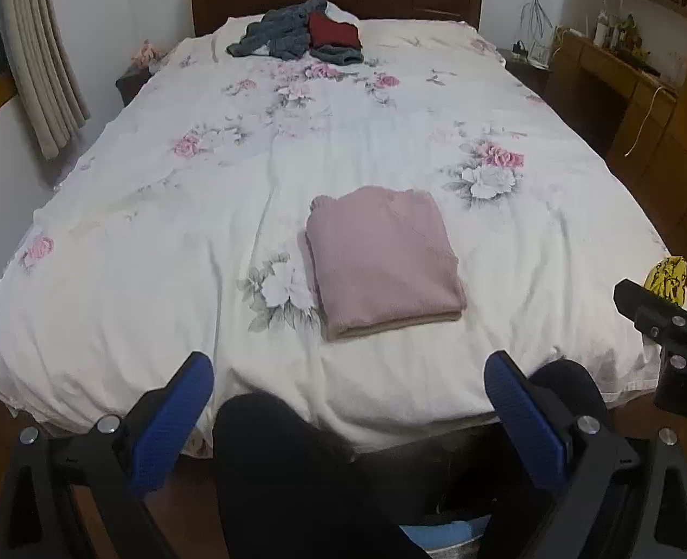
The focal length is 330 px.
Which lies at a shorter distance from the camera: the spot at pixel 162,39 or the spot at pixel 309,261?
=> The spot at pixel 309,261
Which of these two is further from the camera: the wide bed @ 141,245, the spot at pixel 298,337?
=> The wide bed @ 141,245
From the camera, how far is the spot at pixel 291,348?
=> Approx. 459 mm
